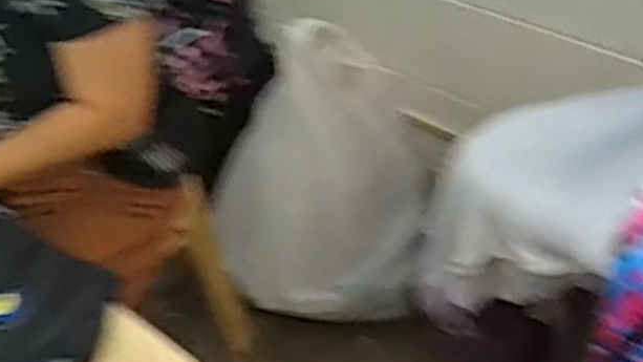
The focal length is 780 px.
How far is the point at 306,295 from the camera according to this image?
5.092 ft

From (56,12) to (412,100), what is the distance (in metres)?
0.766

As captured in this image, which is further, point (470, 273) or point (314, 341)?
point (314, 341)

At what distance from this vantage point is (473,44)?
1.513 m

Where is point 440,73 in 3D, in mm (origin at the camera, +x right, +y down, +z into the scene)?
(249, -225, 1629)

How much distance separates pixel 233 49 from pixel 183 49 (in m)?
0.154

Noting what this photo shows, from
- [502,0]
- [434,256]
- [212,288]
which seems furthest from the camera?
[212,288]

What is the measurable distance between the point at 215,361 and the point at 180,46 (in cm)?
64.4

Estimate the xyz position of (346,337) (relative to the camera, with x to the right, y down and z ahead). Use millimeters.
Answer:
(55, 342, 1706)

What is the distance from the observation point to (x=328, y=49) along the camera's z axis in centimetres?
134.4

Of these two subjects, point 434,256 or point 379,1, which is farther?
point 379,1

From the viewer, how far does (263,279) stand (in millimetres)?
1580

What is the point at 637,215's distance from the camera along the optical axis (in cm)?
76.2

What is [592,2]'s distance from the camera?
3.849 feet

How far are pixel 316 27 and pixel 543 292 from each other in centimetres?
59.8

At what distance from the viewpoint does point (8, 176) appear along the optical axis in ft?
3.257

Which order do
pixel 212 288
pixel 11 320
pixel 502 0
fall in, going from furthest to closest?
pixel 212 288 → pixel 502 0 → pixel 11 320

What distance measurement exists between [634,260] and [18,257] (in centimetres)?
68.6

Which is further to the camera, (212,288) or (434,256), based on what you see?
(212,288)

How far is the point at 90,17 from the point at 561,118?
0.589 metres

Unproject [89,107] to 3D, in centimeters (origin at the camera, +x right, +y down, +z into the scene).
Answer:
(-29.4, -9.3, 97.6)

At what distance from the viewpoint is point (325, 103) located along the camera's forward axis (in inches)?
53.77

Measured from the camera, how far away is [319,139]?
1399 millimetres
